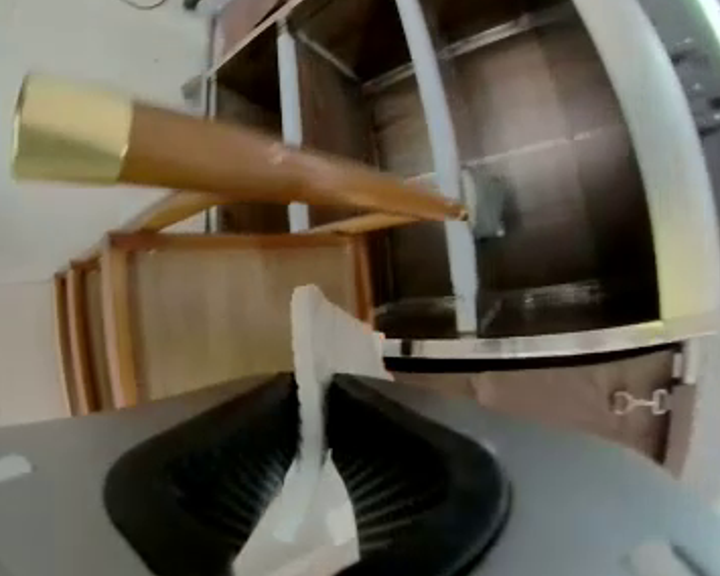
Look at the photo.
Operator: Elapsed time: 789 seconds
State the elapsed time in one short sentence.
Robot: The elapsed time is 789 seconds.
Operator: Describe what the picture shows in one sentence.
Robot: A wrist-camera view looks past a gripper at a wooden piece with a gold-coloured end, in front of wooden framing and a dark open shelf unit.
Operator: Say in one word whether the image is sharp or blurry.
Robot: Blurry
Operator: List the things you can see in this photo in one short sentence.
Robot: There is a brown tapered wooden leg with a gold-coloured tip, wooden frames, a dark shelf unit with pale bars, a metal clasp-like fitting, and a grey and black gripper with white fingers.
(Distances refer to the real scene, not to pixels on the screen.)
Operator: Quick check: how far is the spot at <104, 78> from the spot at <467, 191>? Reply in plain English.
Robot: 98.8 cm or so.
